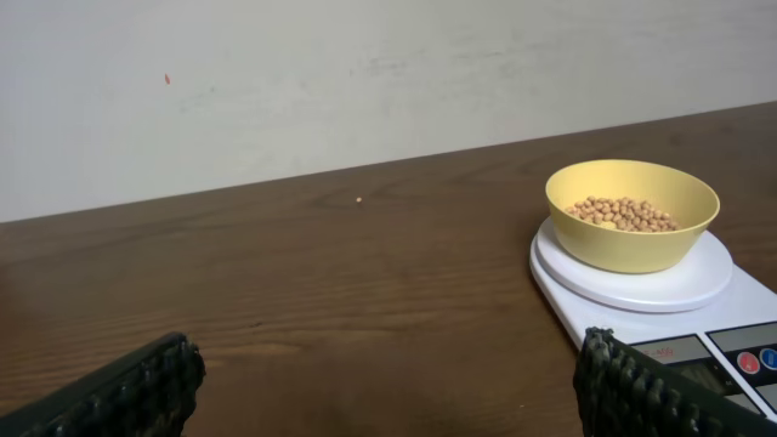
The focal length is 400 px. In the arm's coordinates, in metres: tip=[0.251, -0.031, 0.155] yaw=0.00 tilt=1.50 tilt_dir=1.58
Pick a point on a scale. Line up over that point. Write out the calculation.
Scale: at (680, 304)
Where the gripper would land: below the picture
Offset right in the picture ≈ 0.190 m
Offset up in the picture ≈ 0.143 m
Picture right, in the arm's axes = (cos(yaw), sin(yaw)) = (cos(0.00), sin(0.00)) = (1.000, 0.000)
Picture up, in the arm's axes = (-sin(yaw), cos(yaw)) = (0.000, 1.000)
Move = offset right × picture right + offset up × picture up = 0.190 × (1.000, 0.000) + 0.143 × (0.000, 1.000) = (0.190, 0.143) m
Goal = tip + move = (0.251, -0.031) + (0.190, 0.143) = (0.441, 0.112) m
Length of the move = √(0.190² + 0.143²) = 0.238 m
Already lined up (within 0.02 m)? 0.238 ≥ 0.02, so no
